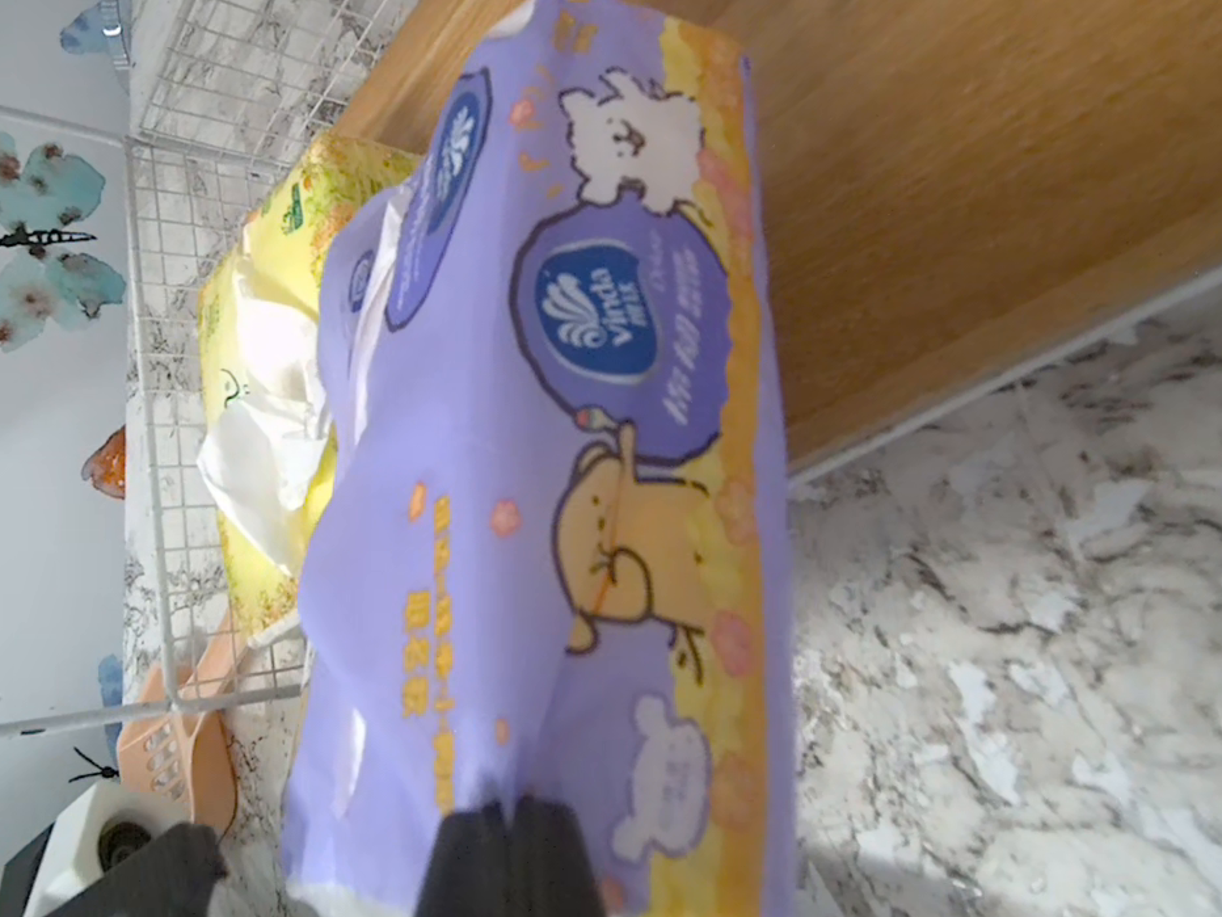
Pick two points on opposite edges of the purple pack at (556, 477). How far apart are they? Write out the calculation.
Actual size: about 7.0 cm
Edges: (336, 466), (785, 490)
Apparent size = sqrt((785 - 336)^2 + (490 - 466)^2) = 450 px
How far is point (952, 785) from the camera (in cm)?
16.9
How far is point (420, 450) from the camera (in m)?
0.127
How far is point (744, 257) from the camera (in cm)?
14.9
